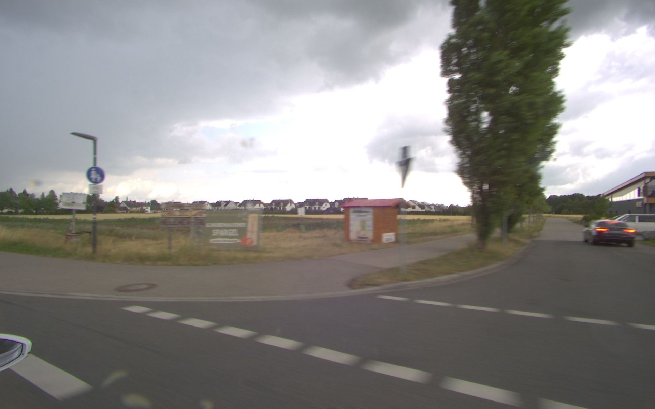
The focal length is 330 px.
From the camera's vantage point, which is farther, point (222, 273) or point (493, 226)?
point (493, 226)

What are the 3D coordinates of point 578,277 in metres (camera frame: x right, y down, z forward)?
(6.60, 1.71, 8.84)

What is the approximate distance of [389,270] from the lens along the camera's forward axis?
9.09m

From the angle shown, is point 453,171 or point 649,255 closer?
point 453,171

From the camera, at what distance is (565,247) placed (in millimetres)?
17349

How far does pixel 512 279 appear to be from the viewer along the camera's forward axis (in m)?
8.61

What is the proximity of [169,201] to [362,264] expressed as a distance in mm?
6626

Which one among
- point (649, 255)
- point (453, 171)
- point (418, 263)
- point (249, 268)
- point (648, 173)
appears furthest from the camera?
point (648, 173)

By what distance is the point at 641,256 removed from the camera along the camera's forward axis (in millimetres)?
14013

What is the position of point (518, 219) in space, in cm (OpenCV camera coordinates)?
(1044, 47, 1832)

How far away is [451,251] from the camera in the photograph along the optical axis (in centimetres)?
1373

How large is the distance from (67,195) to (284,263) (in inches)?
489

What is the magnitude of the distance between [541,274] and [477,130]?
522 cm

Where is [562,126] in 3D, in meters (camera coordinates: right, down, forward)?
(12.58, -4.36, 17.98)

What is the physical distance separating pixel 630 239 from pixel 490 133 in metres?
11.5

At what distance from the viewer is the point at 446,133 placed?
517 inches

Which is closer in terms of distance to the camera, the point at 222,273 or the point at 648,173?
the point at 222,273

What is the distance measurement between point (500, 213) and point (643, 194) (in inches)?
2420

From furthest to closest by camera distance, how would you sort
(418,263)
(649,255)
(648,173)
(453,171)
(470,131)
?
(648,173), (649,255), (453,171), (470,131), (418,263)

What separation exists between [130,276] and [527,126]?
42.3 feet

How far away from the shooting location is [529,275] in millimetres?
9227

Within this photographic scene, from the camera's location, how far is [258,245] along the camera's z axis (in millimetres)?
14845

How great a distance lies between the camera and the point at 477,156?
12.2 metres
